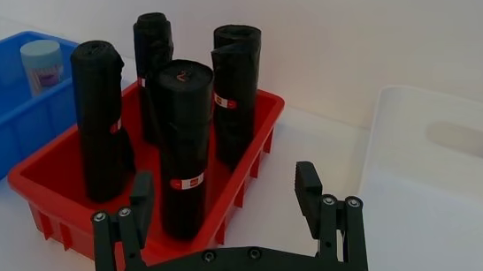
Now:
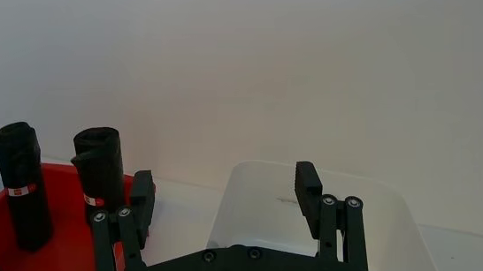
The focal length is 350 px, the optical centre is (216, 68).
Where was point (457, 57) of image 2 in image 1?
out of view
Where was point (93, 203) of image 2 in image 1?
[225, 105]
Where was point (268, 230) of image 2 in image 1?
[409, 169]
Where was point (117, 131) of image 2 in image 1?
[259, 31]
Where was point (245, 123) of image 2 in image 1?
[392, 48]
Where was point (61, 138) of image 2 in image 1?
[180, 48]
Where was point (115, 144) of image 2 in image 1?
[257, 42]
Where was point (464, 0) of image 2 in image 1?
out of view
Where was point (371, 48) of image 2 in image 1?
out of view
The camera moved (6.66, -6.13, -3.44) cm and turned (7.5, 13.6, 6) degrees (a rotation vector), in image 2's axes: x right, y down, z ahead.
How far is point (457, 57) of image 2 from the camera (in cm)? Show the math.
In image 1: out of view, so can't triangulate
Estimated depth ≈ 40.2 cm
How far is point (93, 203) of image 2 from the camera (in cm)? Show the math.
In image 1: (225, 105)
Lens distortion: small
Corrected for the turn = (225, 105) rotated by (-7.5, -13.6, -6) degrees = (147, 157)
Parallax in x = 147 - 93 = 54 px
Pixels from centre = 147 - 216 = -69 px
Depth = (focal length · move right - pixels from centre · move ahead) / parallax = (350 · 6.66 - (-69) · (-3.44)) / 54 = (2331 - 237.36) / 54 = 2093.64 / 54 = 38.8 cm
